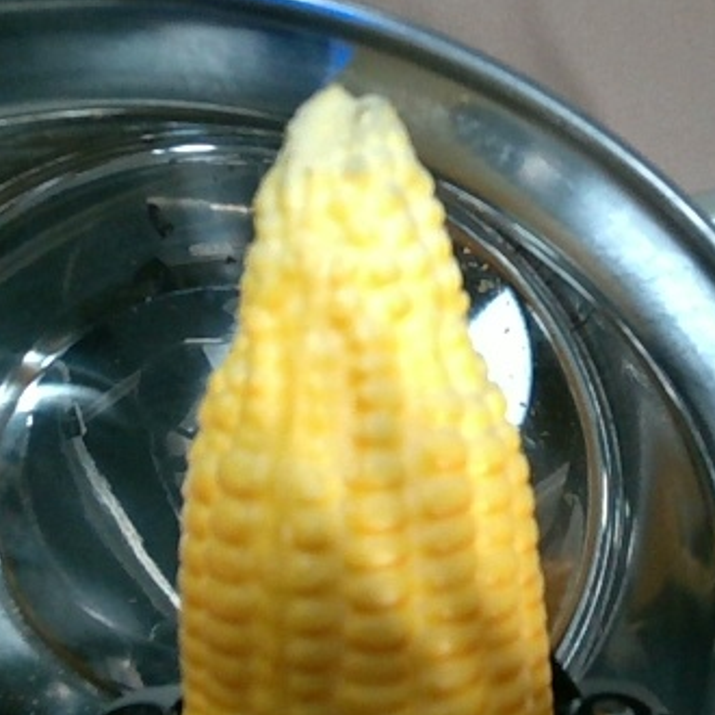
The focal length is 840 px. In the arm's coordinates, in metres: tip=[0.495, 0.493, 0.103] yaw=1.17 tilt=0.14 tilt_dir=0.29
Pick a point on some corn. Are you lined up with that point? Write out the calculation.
Corn: pixel (365, 644)
Going straight down, the gripper lands at: (386, 446)
Gap right in the picture ~ -0.006 m
Gap up in the picture ~ 0.042 m (as if seen from straight overhead; perspective puts the point's pixel below the landing spot)
Picture right, in the arm's axes = (cos(yaw), sin(yaw)) = (cos(1.17), sin(1.17)) = (0.390, 0.921)
Picture up, in the arm's axes = (-sin(yaw), cos(yaw)) = (-0.921, 0.390)
Move = gap right * picture right + gap up * picture up = -0.006 * (0.390, 0.921) + 0.042 * (-0.921, 0.390) = (-0.041, 0.011) m
Target = tip + move = (0.495, 0.493) + (-0.041, 0.011) = (0.454, 0.504) m
Distance to move = sqrt((-0.041)**2 + 0.011**2) = 0.042 m
Lined up (within 0.02 m)? 0.042 >= 0.02, so no
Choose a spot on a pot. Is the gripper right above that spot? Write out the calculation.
Pot: pixel (11, 161)
Going straight down, the gripper lands at: (386, 446)
Gap right in the picture ~ -0.069 m
Gap up in the picture ~ 0.091 m
Picture right, in the arm's axes = (cos(yaw), sin(yaw)) = (cos(1.17), sin(1.17)) = (0.390, 0.921)
Picture up, in the arm's axes = (-sin(yaw), cos(yaw)) = (-0.921, 0.390)
Move = gap right * picture right + gap up * picture up = -0.069 * (0.390, 0.921) + 0.091 * (-0.921, 0.390) = (-0.111, -0.028) m
Target = tip + move = (0.495, 0.493) + (-0.111, -0.028) = (0.384, 0.465) m
Distance to move = sqrt((-0.111)**2 + (-0.028)**2) = 0.114 m
Lined up (within 0.02 m)? 0.114 >= 0.02, so no
